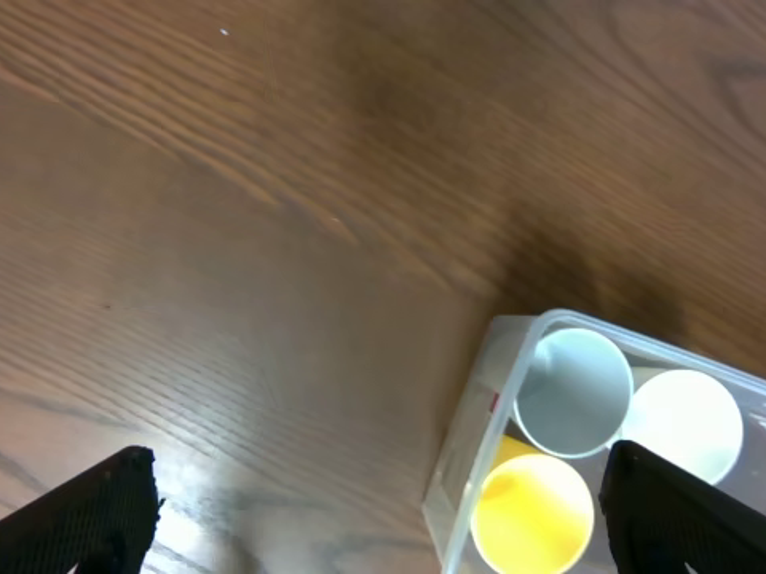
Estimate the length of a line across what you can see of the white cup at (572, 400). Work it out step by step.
Physical size ≈ 8.0 cm
Edge pixels: (552, 453), (599, 333)
Size in the image = √((599 - 552)² + (453 - 333)²) = 129 px
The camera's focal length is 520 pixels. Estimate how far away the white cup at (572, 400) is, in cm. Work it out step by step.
Distance = focal length × physical size / size in the image = 520 × 8.0 / 129 = 32.2 cm
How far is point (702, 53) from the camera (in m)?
0.410
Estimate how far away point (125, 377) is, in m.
0.357
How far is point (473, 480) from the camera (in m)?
0.294
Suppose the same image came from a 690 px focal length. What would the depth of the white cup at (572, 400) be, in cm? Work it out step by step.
Distance = focal length × physical size / size in the image = 690 × 8.0 / 129 = 42.8 cm
